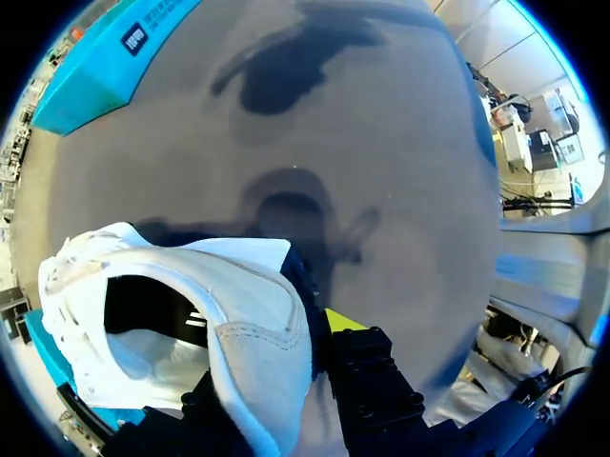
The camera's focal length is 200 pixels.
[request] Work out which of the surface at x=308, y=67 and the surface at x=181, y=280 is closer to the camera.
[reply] surface at x=181, y=280
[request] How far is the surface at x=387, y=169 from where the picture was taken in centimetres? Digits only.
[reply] 20.8
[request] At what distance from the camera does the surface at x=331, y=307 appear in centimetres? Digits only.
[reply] 21.0
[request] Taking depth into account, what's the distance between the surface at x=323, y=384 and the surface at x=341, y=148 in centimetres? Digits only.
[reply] 29.7
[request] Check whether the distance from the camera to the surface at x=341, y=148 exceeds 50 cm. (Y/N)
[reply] N
